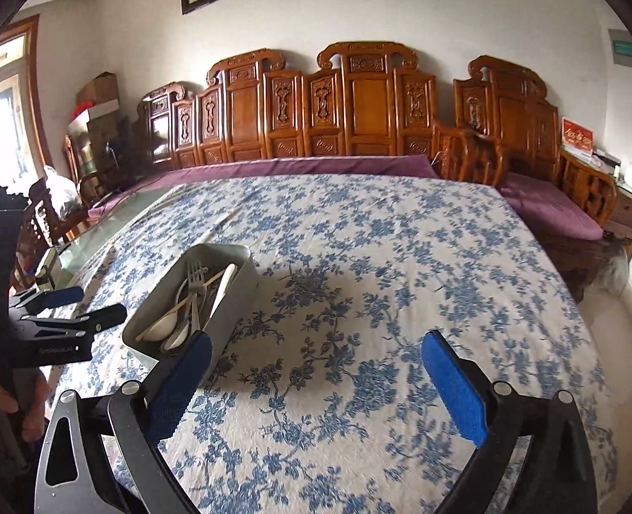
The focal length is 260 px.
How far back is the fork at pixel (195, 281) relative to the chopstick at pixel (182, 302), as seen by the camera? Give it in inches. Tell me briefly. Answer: The fork at pixel (195, 281) is 2.0 in farther back.
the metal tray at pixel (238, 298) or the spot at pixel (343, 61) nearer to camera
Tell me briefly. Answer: Should be the metal tray at pixel (238, 298).
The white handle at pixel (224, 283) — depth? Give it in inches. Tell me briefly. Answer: The camera is 11.8 in from the white handle at pixel (224, 283).
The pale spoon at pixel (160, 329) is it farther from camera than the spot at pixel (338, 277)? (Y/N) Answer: N.
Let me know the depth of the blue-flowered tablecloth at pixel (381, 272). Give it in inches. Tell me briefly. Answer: Maybe 14.9 in.
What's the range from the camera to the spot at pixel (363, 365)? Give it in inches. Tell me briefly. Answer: Around 10.4 in.
